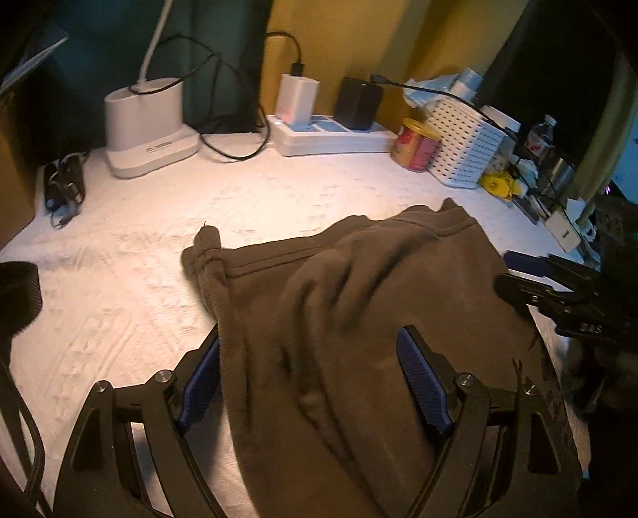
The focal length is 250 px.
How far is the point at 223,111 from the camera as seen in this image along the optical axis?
0.809 feet

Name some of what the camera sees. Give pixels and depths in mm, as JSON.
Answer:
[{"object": "brown garment", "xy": [339, 327], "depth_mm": 110}, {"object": "white-covered desk", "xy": [120, 247], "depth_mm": 126}]

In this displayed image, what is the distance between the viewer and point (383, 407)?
90mm

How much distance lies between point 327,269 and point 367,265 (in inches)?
0.93

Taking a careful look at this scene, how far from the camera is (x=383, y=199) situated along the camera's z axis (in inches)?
9.28

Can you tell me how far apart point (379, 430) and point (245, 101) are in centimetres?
33.5

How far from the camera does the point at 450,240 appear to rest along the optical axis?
0.591 feet

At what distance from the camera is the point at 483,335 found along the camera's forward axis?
0.432 ft

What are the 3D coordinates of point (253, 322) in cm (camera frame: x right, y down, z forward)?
(-2.9, 2.7, 10.5)

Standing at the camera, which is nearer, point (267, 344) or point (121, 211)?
point (267, 344)

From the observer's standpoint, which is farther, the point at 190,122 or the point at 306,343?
the point at 190,122

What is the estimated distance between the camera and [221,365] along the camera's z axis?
86 mm

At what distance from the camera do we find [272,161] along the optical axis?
23.2 cm

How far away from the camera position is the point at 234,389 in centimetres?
8.3

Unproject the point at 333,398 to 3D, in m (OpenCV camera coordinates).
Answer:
(0.007, 0.057, 0.092)

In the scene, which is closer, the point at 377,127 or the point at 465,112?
the point at 465,112

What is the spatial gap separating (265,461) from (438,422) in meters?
0.068
